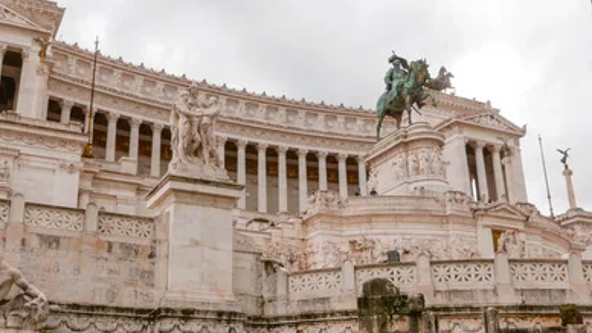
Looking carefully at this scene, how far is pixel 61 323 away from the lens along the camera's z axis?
15.9 m

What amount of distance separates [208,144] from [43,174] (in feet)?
75.4

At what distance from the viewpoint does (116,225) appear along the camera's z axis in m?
17.8

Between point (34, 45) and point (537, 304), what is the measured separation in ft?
171

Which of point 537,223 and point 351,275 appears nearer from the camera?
point 351,275

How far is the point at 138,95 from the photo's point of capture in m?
72.8

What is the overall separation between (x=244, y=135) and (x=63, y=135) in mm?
40133

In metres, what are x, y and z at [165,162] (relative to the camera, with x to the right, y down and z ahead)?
(-15.55, -0.45, 77.44)

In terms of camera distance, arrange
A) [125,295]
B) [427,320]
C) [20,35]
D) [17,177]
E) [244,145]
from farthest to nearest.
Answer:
1. [244,145]
2. [20,35]
3. [17,177]
4. [125,295]
5. [427,320]

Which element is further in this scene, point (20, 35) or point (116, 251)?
point (20, 35)

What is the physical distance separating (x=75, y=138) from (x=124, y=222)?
2404 cm

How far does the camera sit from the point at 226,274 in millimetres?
18092

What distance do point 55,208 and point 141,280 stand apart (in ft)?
9.81

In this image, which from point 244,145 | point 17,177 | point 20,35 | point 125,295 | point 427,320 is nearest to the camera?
point 427,320

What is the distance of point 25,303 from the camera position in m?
14.7

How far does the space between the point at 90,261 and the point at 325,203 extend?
71.3 feet

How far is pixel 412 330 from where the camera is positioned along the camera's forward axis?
1436 centimetres

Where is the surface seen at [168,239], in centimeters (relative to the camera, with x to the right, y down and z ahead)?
(-353, 201, 1800)

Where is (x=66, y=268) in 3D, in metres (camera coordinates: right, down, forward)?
(-5.96, 2.64, 16.63)

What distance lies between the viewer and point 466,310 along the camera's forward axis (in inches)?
719

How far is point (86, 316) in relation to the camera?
1635 cm

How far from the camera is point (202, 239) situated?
1817 cm
